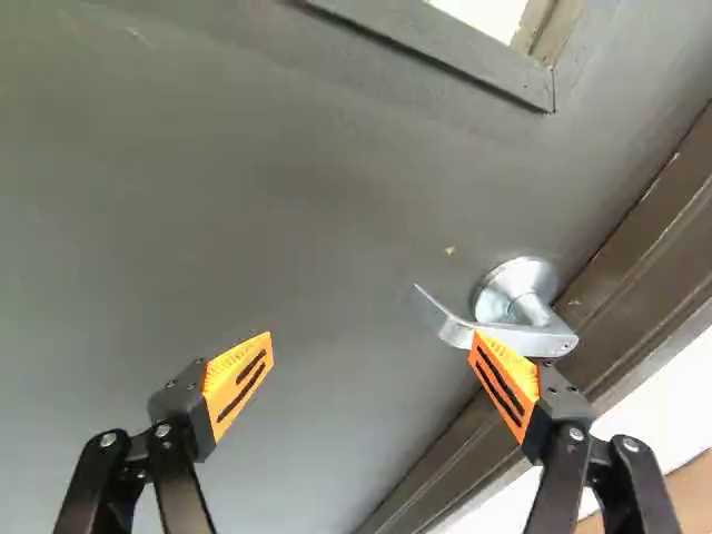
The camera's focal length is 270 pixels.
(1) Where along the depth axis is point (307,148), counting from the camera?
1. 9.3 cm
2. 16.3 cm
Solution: 2
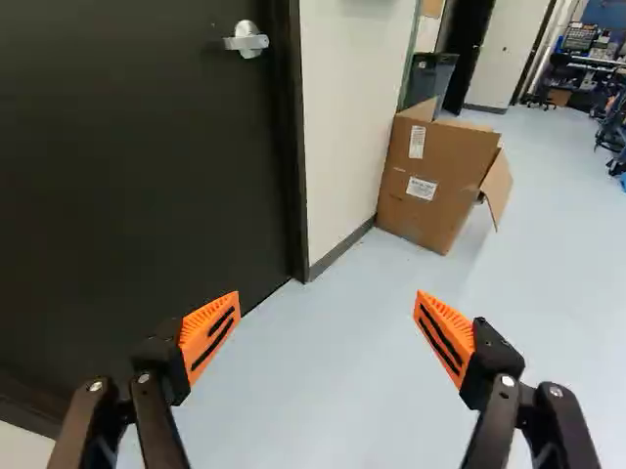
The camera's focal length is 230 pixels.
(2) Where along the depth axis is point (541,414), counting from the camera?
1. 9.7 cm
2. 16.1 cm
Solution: 1
